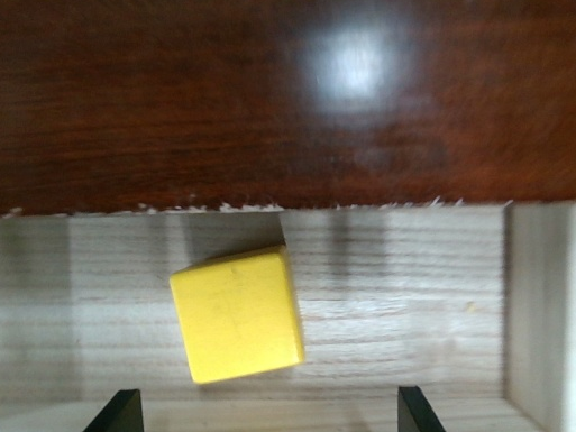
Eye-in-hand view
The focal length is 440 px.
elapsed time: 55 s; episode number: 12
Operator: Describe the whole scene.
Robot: A yellow block lies inside what looks like an open drawer with a pale wood-grain bottom. A glossy dark brown wooden surface with a chipped edge fills the top of the view, with a bright reflection on it. Two dark gripper tips show at the bottom edge.
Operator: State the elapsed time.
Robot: The elapsed time is 55 s.
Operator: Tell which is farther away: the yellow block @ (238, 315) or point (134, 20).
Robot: yellow block @ (238, 315)
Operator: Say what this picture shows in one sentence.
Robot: A robot gripper's view of a yellow block in a pale wooden drawer beneath a dark, glossy wooden surface.
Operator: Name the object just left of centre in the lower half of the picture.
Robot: A yellow block
